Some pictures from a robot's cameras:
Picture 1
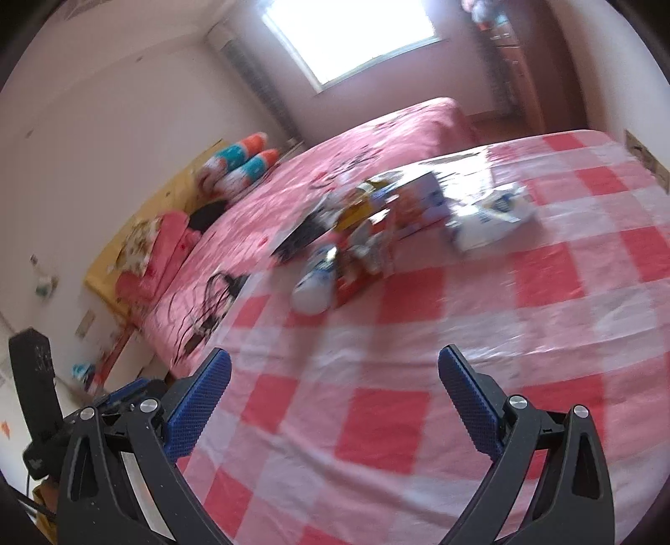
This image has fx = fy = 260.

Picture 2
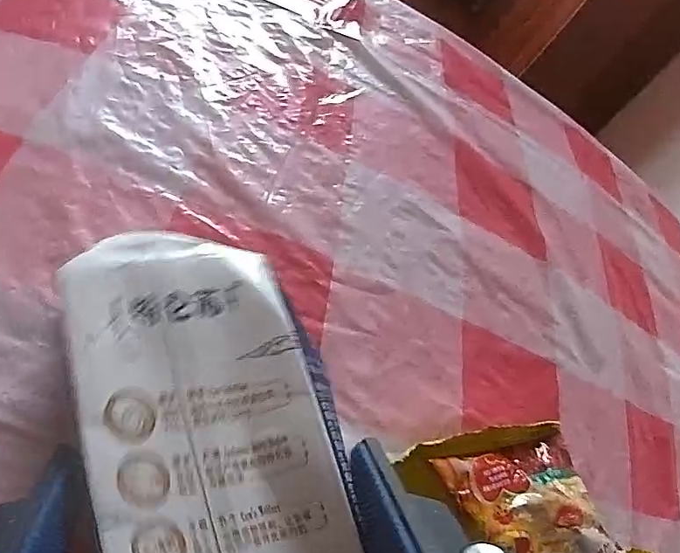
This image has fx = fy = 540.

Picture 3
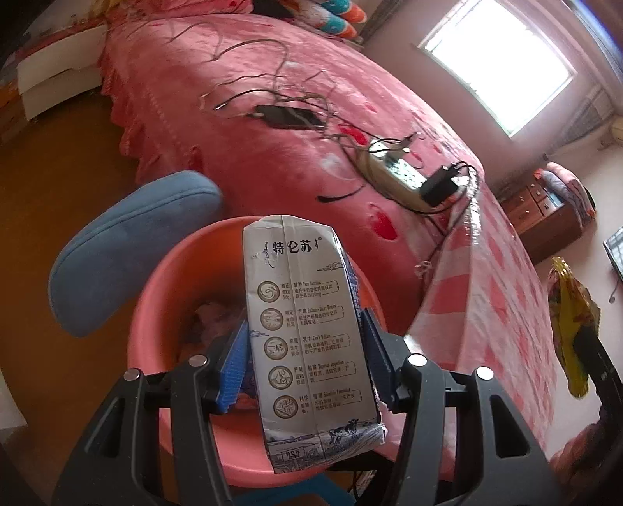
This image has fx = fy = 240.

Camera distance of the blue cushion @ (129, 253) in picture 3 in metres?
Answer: 0.19
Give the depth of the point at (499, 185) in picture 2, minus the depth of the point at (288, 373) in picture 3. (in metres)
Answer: 0.17
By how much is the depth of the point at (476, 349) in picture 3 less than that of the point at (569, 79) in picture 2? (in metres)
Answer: 1.25
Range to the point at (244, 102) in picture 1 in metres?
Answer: 2.44
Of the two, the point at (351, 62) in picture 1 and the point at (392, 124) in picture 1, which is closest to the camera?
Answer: point at (392, 124) in picture 1
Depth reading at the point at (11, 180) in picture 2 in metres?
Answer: 0.14
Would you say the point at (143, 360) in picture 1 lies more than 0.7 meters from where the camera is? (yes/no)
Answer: yes
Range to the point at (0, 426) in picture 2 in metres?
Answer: 0.11
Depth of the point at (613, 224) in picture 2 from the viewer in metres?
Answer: 0.33
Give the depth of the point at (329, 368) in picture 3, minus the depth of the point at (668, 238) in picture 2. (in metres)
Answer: -0.29
